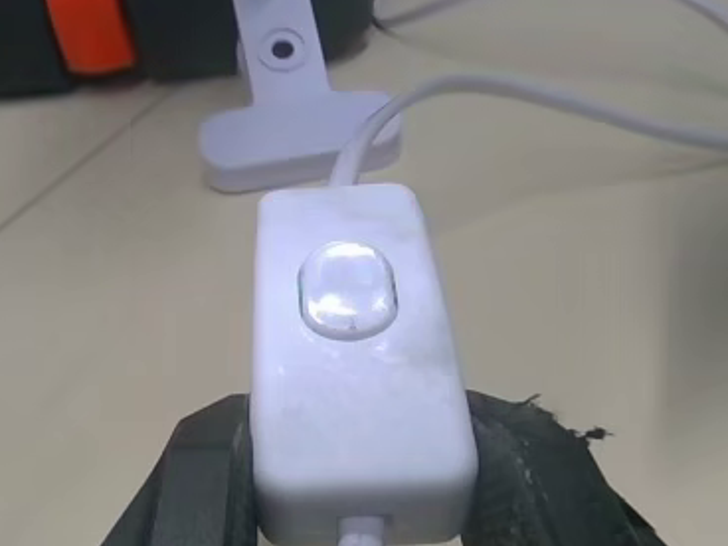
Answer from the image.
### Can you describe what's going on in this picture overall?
A dark gripper is holding a glossy white box with a rounded button on its face and a cord coming out of the far end. Behind it, a white T-shaped piece with a round hole rests on a pale beige surface. A dark object with an orange patch sits in the top left corner.

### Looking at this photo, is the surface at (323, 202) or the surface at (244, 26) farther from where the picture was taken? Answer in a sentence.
In terms of distance to the camera, between the surface at (323, 202) and the surface at (244, 26) the larger belongs to the surface at (244, 26).

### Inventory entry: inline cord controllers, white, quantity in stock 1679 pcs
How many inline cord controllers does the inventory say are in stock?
The inventory lists 1679 pcs in stock.

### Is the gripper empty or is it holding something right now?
Holding something

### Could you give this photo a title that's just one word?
Gripped

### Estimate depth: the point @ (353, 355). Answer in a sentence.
The distance between the lens and the point @ (353, 355) is 87 mm.

